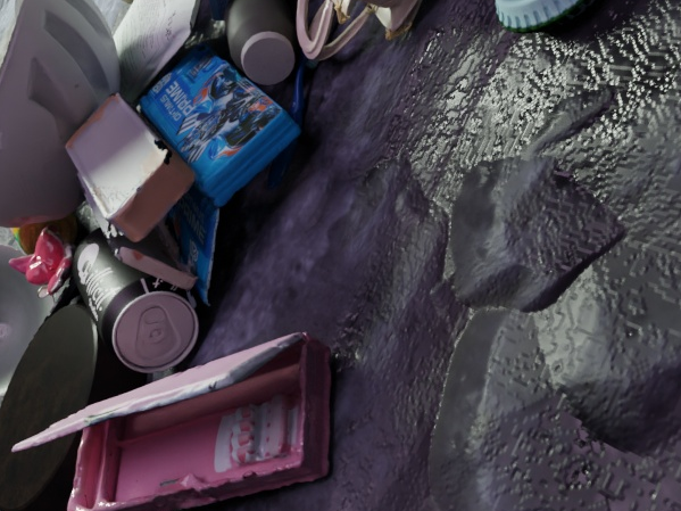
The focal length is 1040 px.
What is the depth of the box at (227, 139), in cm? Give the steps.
Opposite edges: (168, 71), (259, 172)
Real size: about 11.9 cm
Size in the image = sqrt((259 - 168)^2 + (172 - 71)^2) = 136 px
Depth = focal length * real size / size in the image = 1040 * 11.9 / 136 = 91.0 cm
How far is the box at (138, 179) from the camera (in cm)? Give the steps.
Opposite edges: (93, 112), (195, 280)
Real size: about 16.6 cm
Size in the image = sqrt((195 - 93)^2 + (280 - 112)^2) = 197 px
Depth = focal length * real size / size in the image = 1040 * 16.6 / 197 = 87.6 cm
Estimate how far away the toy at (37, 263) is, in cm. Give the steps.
Opposite edges: (27, 282), (68, 242)
Real size: about 5.9 cm
Size in the image = sqrt((68 - 27)^2 + (282 - 242)^2) = 57 px
Depth = focal length * real size / size in the image = 1040 * 5.9 / 57 = 107.6 cm
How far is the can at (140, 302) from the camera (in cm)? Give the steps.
Opposite edges: (74, 259), (196, 342)
Real size: about 12.5 cm
Size in the image = sqrt((196 - 74)^2 + (342 - 259)^2) = 148 px
Depth = focal length * real size / size in the image = 1040 * 12.5 / 148 = 87.8 cm
